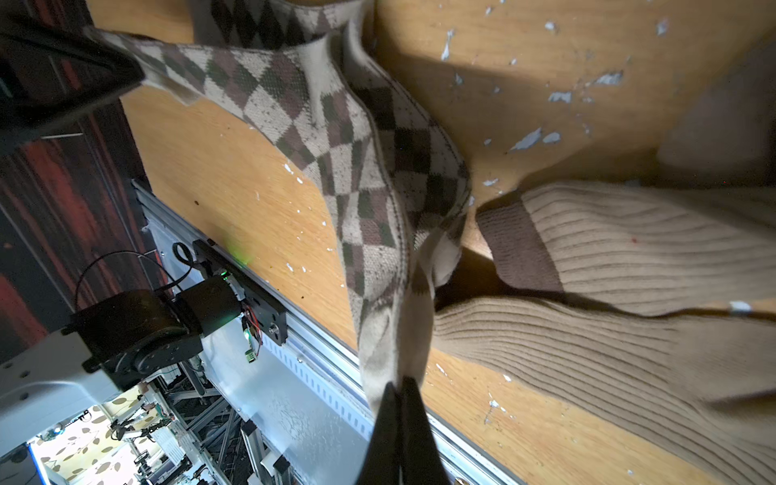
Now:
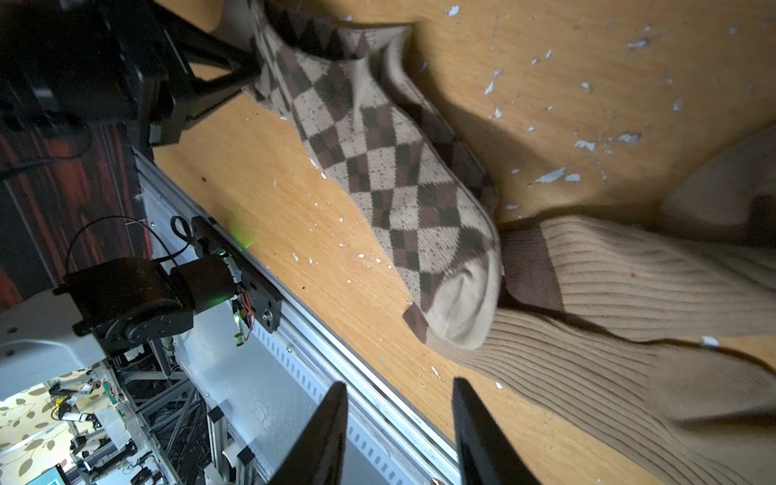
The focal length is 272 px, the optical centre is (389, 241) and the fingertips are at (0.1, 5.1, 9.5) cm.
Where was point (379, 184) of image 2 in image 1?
[340, 187]
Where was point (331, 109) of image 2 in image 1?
[285, 106]
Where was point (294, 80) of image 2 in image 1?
[236, 82]
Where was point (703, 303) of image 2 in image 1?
[722, 263]
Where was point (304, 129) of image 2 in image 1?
[267, 136]
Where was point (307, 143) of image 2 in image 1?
[277, 149]
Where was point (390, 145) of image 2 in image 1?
[348, 142]
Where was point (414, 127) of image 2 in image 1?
[367, 119]
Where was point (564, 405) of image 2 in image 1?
[578, 393]
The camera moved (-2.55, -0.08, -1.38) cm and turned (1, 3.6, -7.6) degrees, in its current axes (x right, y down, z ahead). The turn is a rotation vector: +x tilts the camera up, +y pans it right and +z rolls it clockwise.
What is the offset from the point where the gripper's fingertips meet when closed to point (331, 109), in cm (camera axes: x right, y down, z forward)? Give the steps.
Same point in image 1: (285, 106)
Lens distortion: small
With the camera's turn undone = (285, 106) rotated by (-1, -3.6, 7.6) degrees = (285, 95)
Shift in x = 285 - 331 = -46 px
Pixels from centre = 285 - 389 = -104 px
Depth = (focal length * move right - pixels from centre * move ahead) / shift = (272 * (-2.55) - (-104) * (-1.38)) / (-46) = (-693.6 - 143.52) / (-46) = -837.12 / (-46) = 18.2 cm
Right of the camera: about -3.9 cm
Down from the camera: about -8.2 cm
From the fingertips = (right, down, depth) - fingertips = (-3.9, -8.2, 18.2) - (0.1, 5.1, 9.5) = (-4.0, -13.3, 8.7) cm
Is that point where the fingertips would close? no
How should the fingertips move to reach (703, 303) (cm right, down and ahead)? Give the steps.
Same point in image 1: (722, 263)
Lens distortion: small
With the camera's turn undone = (722, 263) rotated by (-1, -3.6, 7.6) degrees = (678, 306)
Shift in x = 678 - 703 = -25 px
Pixels from centre = 678 - 389 = 289 px
Depth = (focal length * move right - pixels from centre * move ahead) / shift = (272 * (-2.55) - 289 * (-1.38)) / (-25) = (-693.6 - (-398.82)) / (-25) = -294.78 / (-25) = 11.8 cm
Right of the camera: about 13.7 cm
Down from the camera: about 2.5 cm
From the fingertips = (right, down, depth) - fingertips = (13.7, 2.5, 11.8) - (0.1, 5.1, 9.5) = (13.6, -2.6, 2.3) cm
Is that point where the fingertips would close? no
